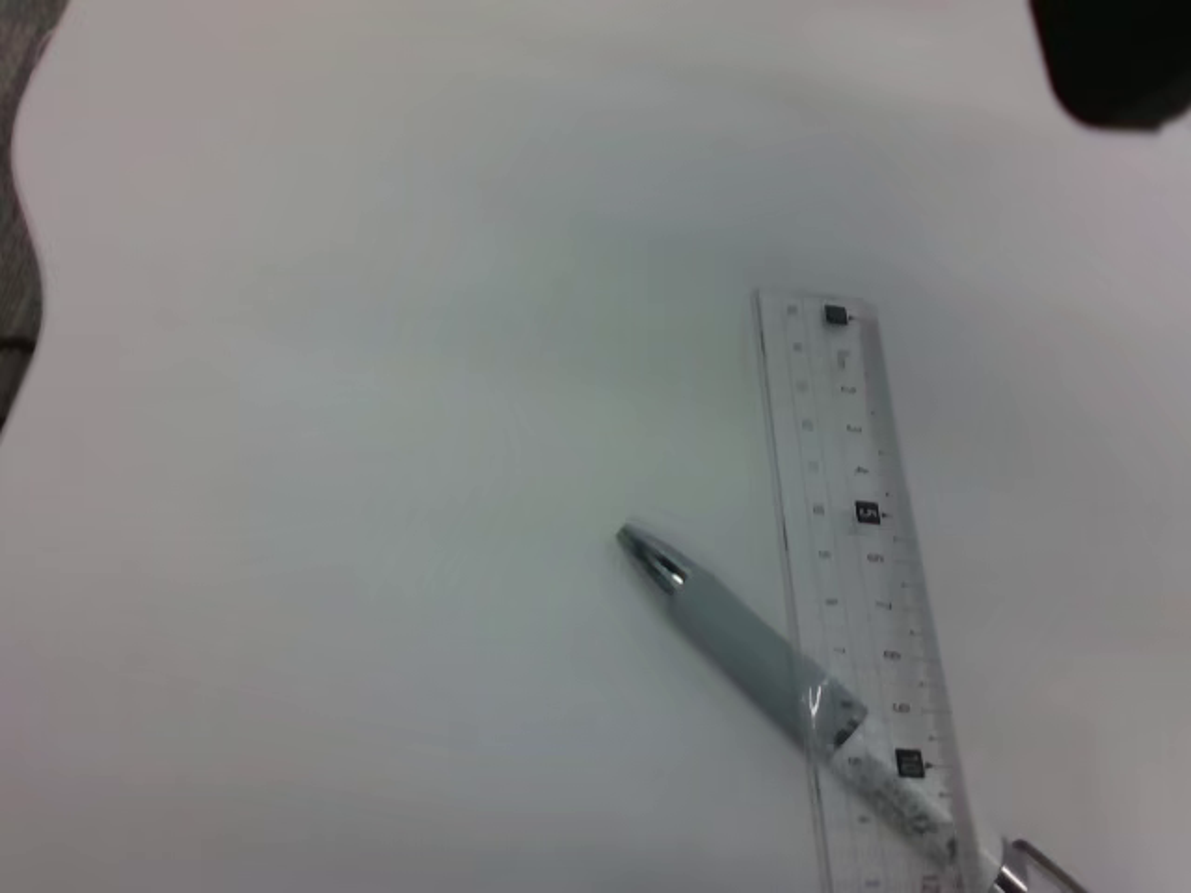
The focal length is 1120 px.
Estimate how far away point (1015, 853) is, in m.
0.20
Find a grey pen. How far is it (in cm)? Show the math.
Location: (812, 707)
Opposite edges: (619, 535), (955, 834)
Apparent size = sqrt((955 - 619)^2 + (834 - 535)^2) = 450 px
True size ≈ 8.0 cm
Depth = focal length * true size / apparent size = 1120 * 8.0 / 450 = 19.9 cm
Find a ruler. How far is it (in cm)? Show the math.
Location: (858, 605)
Opposite edges: (788, 604), (924, 582)
Apparent size = sqrt((924 - 788)^2 + (604 - 582)^2) = 138 px
True size ≈ 2.9 cm
Depth = focal length * true size / apparent size = 1120 * 2.9 / 138 = 23.5 cm
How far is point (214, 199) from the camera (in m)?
0.24
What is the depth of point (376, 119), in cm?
25.4
